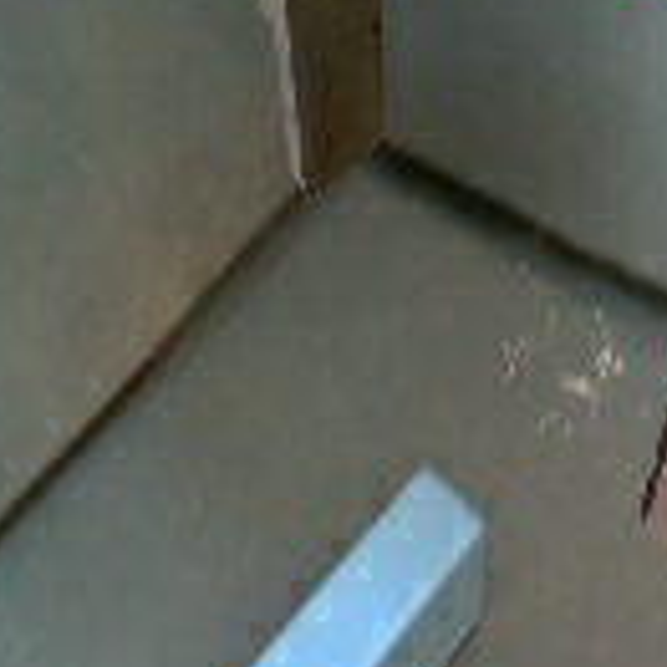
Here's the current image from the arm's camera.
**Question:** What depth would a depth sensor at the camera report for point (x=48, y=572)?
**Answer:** About 10.1 inches.

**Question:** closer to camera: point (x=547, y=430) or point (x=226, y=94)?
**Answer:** Point (x=547, y=430).

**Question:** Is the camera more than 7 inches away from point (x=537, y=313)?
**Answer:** Yep.

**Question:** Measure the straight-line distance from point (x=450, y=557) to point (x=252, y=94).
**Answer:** About 7.1 inches.

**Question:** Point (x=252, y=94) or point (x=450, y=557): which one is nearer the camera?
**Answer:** Point (x=450, y=557).

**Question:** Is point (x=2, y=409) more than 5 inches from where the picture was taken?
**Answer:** Yep.

